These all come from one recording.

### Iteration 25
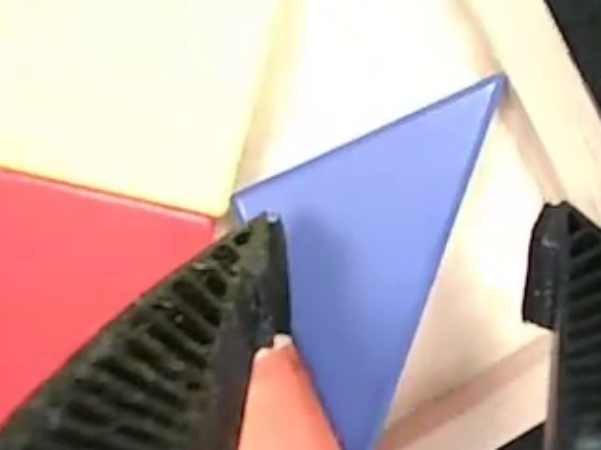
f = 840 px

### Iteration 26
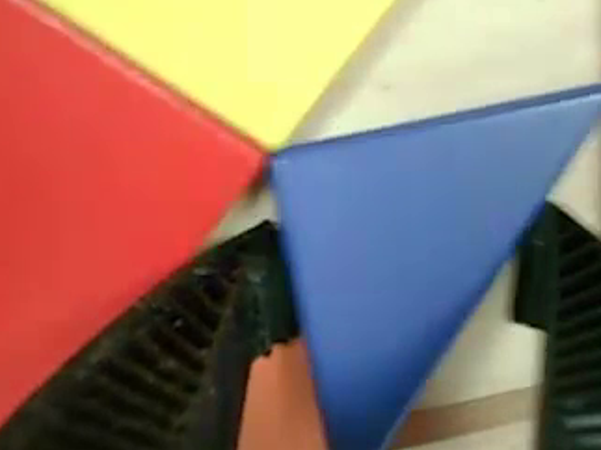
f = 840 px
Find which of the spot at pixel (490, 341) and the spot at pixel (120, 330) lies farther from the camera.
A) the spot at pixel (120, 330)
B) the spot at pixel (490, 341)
B) the spot at pixel (490, 341)
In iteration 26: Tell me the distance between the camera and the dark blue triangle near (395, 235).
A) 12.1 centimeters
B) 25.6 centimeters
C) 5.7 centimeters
A) 12.1 centimeters
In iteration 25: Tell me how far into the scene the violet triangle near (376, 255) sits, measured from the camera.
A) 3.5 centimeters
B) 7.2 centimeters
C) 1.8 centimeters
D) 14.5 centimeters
D) 14.5 centimeters
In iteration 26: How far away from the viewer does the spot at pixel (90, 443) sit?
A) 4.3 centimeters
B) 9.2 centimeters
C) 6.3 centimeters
B) 9.2 centimeters
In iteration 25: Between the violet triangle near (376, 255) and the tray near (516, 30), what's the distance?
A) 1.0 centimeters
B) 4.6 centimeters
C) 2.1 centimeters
B) 4.6 centimeters
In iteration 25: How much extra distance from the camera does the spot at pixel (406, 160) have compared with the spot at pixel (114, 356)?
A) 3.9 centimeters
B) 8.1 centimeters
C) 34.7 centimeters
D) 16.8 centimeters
A) 3.9 centimeters
